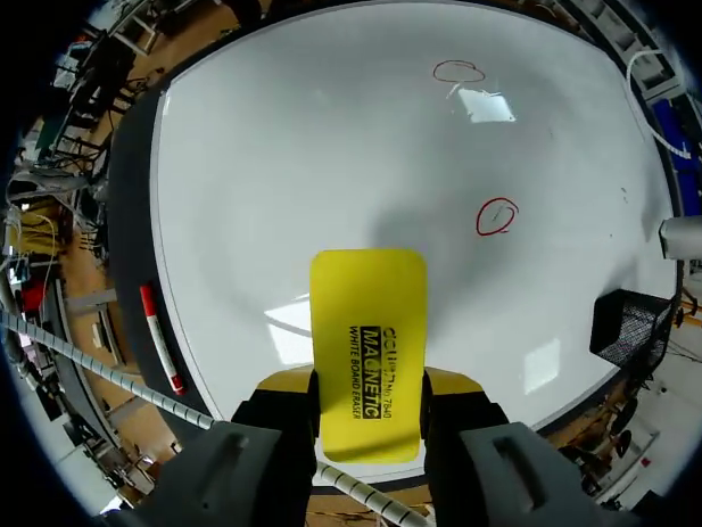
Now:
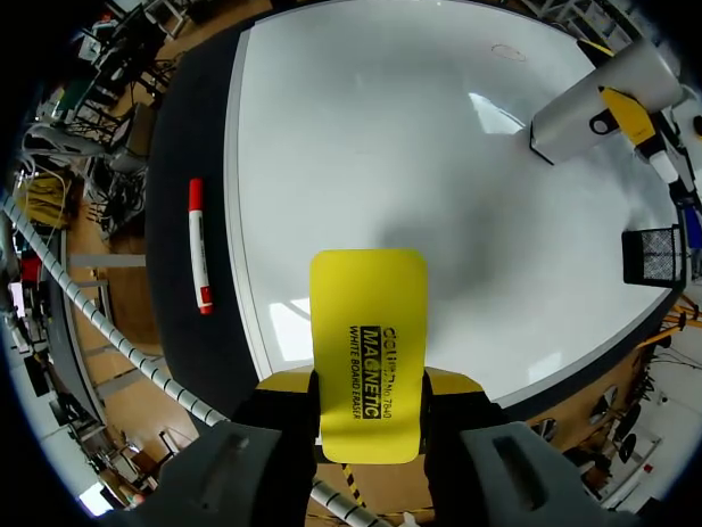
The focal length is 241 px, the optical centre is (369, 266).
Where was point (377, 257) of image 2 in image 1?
moved
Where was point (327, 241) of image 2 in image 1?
[247, 359]
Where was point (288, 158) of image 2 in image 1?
[203, 279]
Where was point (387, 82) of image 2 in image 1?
[283, 169]
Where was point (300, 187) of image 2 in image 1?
[218, 309]
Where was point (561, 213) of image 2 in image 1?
[505, 308]
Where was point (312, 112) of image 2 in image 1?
[214, 223]
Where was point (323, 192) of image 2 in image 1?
[235, 316]
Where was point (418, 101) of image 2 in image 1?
[317, 194]
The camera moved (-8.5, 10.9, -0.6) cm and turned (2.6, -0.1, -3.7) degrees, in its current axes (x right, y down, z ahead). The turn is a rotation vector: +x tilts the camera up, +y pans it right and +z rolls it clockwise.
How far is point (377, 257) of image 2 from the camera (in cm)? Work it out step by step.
Match in image 1: it moved, so can't triangulate
Depth by eye ≈ 9.4 cm
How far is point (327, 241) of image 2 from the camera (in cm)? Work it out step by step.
Match in image 1: (247, 359)
Lens distortion: too large to triangulate
Depth by eye ≈ 19.6 cm
